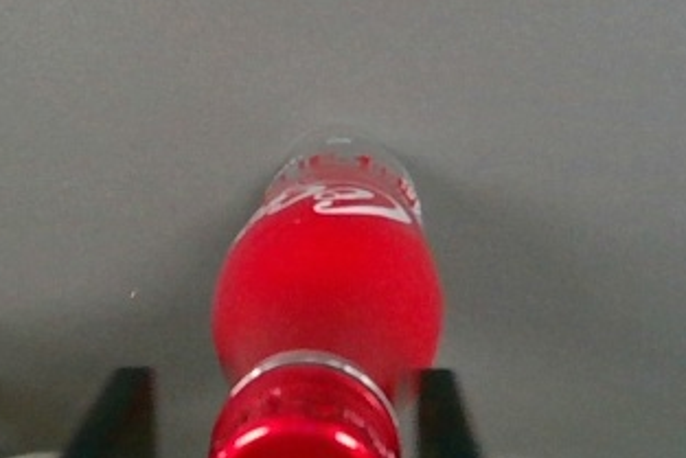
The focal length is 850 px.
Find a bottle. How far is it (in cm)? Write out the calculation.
Location: (327, 301)
Edge pixels: (220, 357), (426, 366)
Span in the image = √((426 - 220)² + (366 - 357)²) = 206 px
Actual span ≈ 4.2 cm
Distance = focal length × actual span / span in the image = 850 × 4.2 / 206 = 17.3 cm
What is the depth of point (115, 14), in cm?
29.9
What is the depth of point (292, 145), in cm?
30.5
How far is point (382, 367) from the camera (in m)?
0.157
